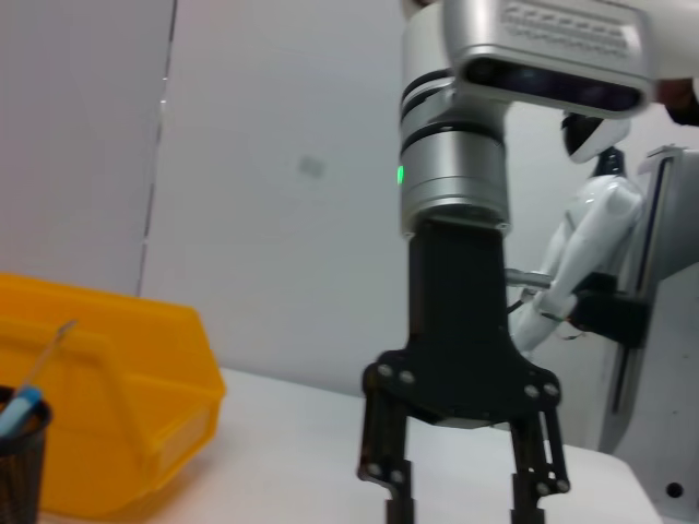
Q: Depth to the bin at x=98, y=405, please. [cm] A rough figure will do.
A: It's about 40 centimeters away.
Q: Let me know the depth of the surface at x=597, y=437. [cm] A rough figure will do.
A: The surface at x=597, y=437 sits about 203 centimeters away.
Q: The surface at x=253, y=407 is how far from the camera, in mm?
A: Maybe 692 millimeters.
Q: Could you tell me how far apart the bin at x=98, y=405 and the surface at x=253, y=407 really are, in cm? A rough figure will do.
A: Close to 31 centimeters.
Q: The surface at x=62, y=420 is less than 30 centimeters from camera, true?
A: No.
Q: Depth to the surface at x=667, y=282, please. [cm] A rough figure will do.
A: 191 centimeters, roughly.
